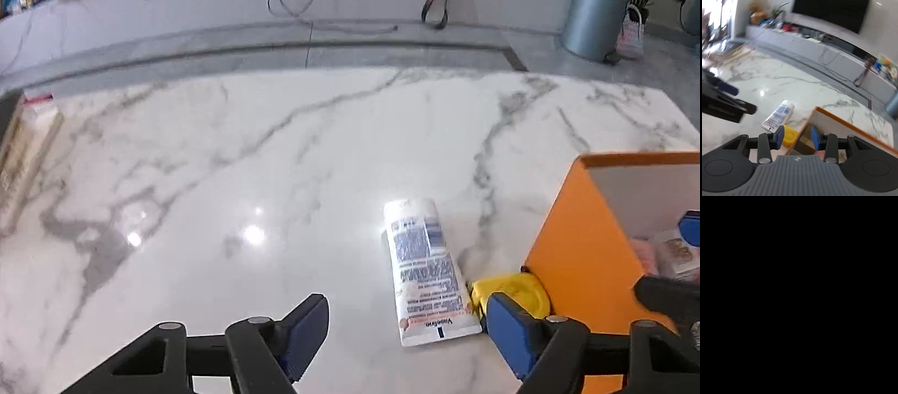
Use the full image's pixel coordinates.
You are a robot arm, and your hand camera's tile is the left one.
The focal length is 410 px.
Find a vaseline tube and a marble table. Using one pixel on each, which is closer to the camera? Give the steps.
Vaseline tube: at (425, 274), depth ≈ 28.7 cm
Marble table: at (214, 178), depth ≈ 35.6 cm
Depths: 28.7 < 35.6
Closer: vaseline tube
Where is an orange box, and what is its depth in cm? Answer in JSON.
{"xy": [586, 244], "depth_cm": 23.2}
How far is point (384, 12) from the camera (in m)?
1.55
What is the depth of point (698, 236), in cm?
16.1
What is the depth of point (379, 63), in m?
1.34
